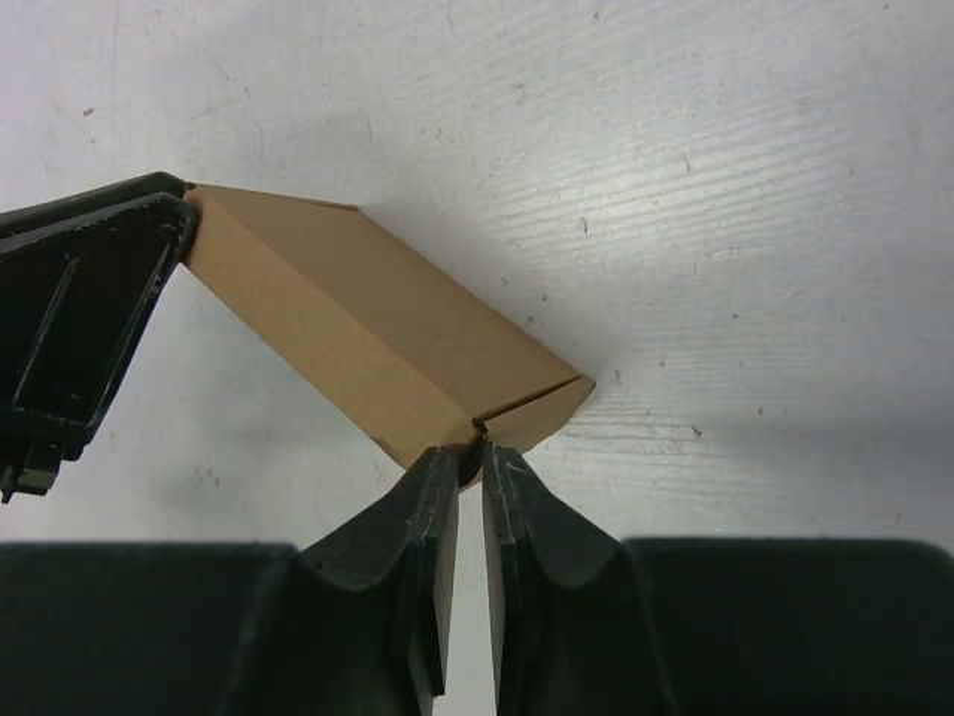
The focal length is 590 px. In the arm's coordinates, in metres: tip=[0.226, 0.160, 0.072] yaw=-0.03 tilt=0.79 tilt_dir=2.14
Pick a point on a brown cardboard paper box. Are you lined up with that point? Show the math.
Brown cardboard paper box: pixel (419, 361)
Going straight down, the gripper lands at: (496, 409)
Error right in the picture: about -0.015 m
Error up in the picture: about 0.015 m
Picture right, in the arm's axes = (cos(yaw), sin(yaw)) = (cos(-0.03), sin(-0.03)) = (1.000, -0.030)
Picture up, in the arm's axes = (-sin(yaw), cos(yaw)) = (0.030, 1.000)
Move = error right * picture right + error up * picture up = -0.015 * (1.000, -0.030) + 0.015 * (0.030, 1.000) = (-0.015, 0.015) m
Target = tip + move = (0.226, 0.160) + (-0.015, 0.015) = (0.211, 0.175) m
Length of the move = sqrt((-0.015)^2 + 0.015^2) = 0.021 m
Lined up (within 0.02 m)? 0.021 >= 0.02, so no
